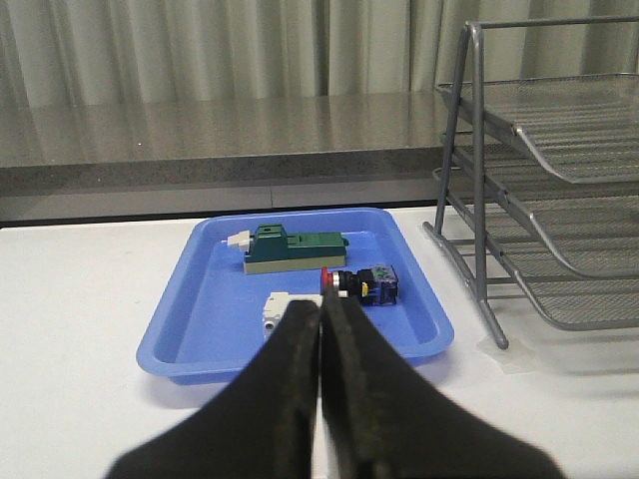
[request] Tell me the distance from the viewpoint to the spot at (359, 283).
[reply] The camera depth at the spot at (359, 283) is 49.0 cm.
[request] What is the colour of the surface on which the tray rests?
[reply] The surface beneath the tray is white.
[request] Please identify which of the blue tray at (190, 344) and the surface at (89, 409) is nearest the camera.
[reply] Of the blue tray at (190, 344) and the surface at (89, 409), the one in front from the camera's view is the surface at (89, 409).
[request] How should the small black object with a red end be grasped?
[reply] It should be gripped gently across its narrow sides, with care taken not to strike the neighbouring objects.
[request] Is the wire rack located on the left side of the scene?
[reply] No, the rack is located on the right side of the scene.
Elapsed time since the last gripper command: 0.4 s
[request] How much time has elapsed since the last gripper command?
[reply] The elapsed time since the last gripper command is 0.4 s.
